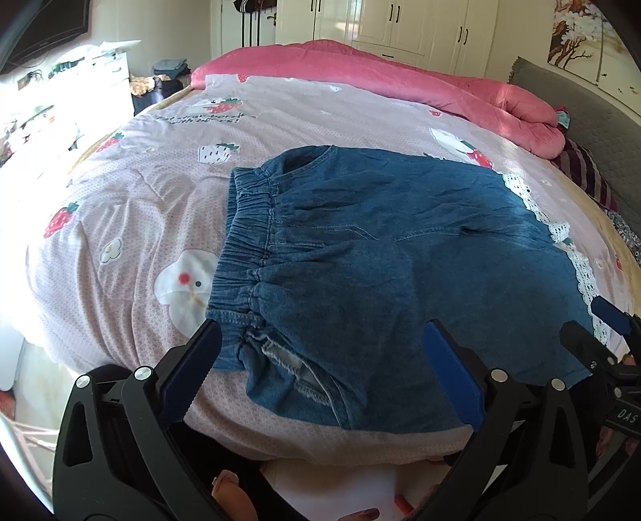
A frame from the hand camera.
Operator: Of the pink bedsheet at (132, 224) and point (192, 143), which has the smaller depth? Don't guess: give 'N/A' if it isn't shown.
Robot: The pink bedsheet at (132, 224).
